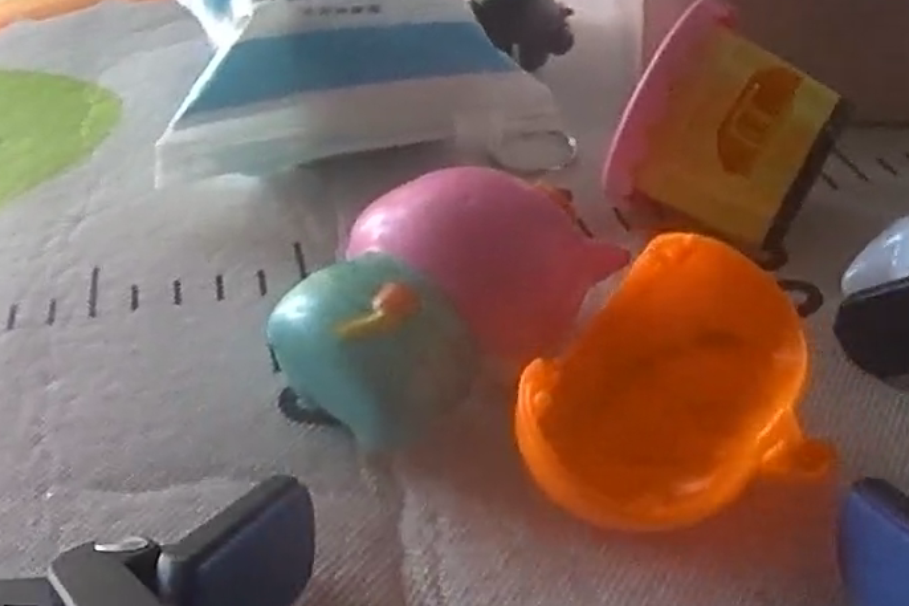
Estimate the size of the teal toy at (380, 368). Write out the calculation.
Physical size ~ 3.5 cm
Endpoints: (306, 276), (426, 426)
Size in pixels = sqrt((426 - 306)**2 + (426 - 276)**2) = 192 px
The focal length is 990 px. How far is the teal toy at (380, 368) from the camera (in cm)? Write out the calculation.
Distance = focal length * physical size / size in pixels = 990 * 3.5 / 192 = 18.0 cm
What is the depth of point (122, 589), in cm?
8.5
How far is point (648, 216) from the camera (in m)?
0.237
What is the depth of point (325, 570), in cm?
15.9
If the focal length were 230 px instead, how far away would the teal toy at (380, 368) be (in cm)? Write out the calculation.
Distance = focal length * physical size / size in pixels = 230 * 3.5 / 192 = 4.2 cm
